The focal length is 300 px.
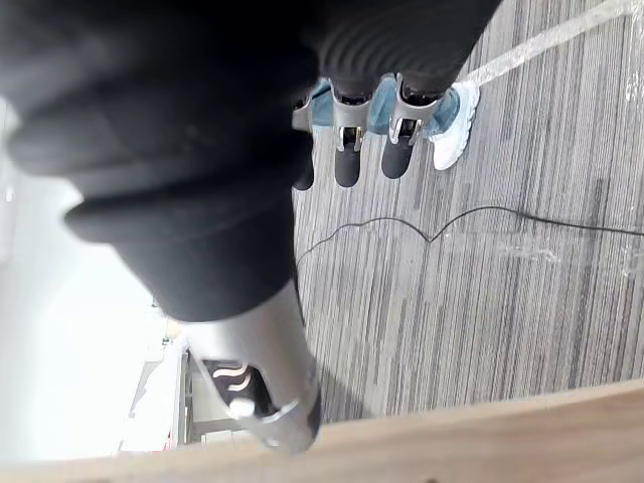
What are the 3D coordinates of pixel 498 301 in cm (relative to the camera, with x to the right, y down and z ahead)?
(46.6, 12.6, 76.7)

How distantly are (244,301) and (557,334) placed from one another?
80.5cm

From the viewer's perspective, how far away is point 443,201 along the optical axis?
3.159 ft

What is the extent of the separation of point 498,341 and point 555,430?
2.063 feet

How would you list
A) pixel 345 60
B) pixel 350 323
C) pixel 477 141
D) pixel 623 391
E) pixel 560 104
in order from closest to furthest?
1. pixel 345 60
2. pixel 623 391
3. pixel 560 104
4. pixel 477 141
5. pixel 350 323

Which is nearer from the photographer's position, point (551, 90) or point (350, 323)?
point (551, 90)

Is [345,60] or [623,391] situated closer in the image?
[345,60]

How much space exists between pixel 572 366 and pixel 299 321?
78.3 centimetres

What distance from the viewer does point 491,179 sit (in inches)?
32.30

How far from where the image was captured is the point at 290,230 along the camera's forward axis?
6.3 cm

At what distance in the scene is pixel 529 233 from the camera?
2.358ft

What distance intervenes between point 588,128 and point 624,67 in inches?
4.76

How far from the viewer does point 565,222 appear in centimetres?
65.7

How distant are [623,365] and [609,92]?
538 mm

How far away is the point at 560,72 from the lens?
686 millimetres

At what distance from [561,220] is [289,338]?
0.812 m

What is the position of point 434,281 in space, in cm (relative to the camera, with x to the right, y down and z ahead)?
(38.0, 9.4, 96.2)

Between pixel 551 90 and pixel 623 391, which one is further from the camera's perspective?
pixel 551 90

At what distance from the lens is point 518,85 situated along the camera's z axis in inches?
30.61

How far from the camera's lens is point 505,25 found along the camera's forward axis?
830 mm

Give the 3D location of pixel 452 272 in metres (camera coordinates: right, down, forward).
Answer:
(0.411, 0.061, 0.903)

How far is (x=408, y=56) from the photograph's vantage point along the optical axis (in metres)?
0.070

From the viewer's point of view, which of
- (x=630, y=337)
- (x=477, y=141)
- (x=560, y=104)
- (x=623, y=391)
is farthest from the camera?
(x=477, y=141)
